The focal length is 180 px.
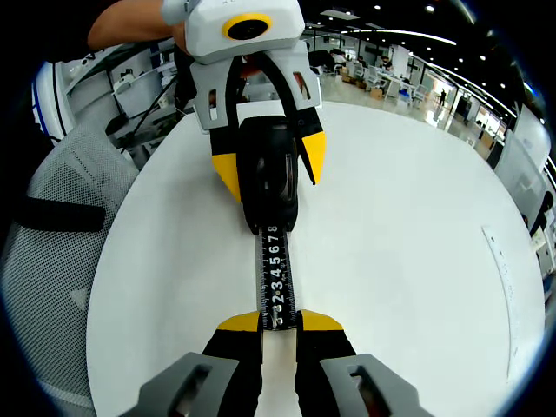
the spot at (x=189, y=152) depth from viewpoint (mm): 263
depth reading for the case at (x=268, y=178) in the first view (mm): 130
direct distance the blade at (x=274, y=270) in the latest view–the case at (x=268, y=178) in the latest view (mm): 68
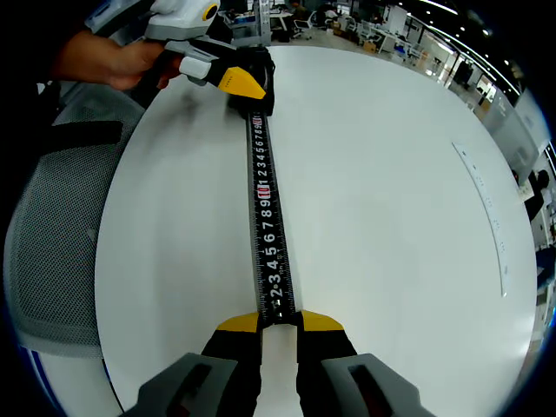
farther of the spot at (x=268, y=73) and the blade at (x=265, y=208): spot at (x=268, y=73)
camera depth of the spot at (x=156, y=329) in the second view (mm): 116
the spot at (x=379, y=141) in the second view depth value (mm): 193
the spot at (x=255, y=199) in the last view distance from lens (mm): 137
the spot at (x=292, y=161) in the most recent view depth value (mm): 177
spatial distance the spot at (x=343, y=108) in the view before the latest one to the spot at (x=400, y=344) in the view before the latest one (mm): 484
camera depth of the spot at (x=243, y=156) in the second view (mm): 180
